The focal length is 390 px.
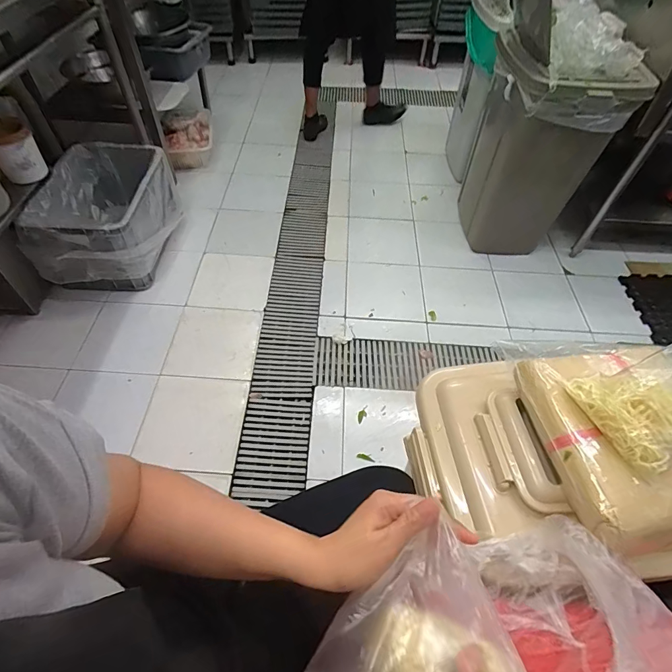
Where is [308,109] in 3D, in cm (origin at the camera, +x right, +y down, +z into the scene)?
(-15.9, -127.9, 219.1)

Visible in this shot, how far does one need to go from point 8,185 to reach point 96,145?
0.437 metres

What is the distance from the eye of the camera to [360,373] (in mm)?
1363

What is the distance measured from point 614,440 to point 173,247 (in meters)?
1.740

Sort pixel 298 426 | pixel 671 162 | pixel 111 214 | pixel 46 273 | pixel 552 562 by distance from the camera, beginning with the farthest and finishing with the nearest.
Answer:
pixel 111 214 > pixel 671 162 > pixel 46 273 > pixel 298 426 > pixel 552 562

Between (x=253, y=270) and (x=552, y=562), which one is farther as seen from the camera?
(x=253, y=270)

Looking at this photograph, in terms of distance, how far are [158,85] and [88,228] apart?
121.3cm

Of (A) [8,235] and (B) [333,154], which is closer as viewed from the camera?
(A) [8,235]

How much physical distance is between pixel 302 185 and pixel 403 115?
88.4 cm

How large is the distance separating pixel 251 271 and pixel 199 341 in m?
0.390

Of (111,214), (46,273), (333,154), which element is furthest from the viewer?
(333,154)

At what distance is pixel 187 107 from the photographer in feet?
7.216

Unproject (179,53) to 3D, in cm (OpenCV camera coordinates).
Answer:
(-79.9, -143.1, 194.2)

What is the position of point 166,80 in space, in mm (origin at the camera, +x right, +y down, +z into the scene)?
(-892, -1342, 2008)

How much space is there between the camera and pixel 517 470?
539mm

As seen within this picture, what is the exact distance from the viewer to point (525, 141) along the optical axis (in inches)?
54.33

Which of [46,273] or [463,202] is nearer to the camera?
[46,273]

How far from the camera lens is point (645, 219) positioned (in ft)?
5.658

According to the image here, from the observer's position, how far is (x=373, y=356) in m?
1.405

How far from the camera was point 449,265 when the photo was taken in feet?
5.623

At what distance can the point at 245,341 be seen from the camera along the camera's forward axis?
4.638 feet

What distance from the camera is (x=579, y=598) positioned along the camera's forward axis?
47.2cm

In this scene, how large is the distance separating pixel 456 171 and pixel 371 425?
4.771 ft
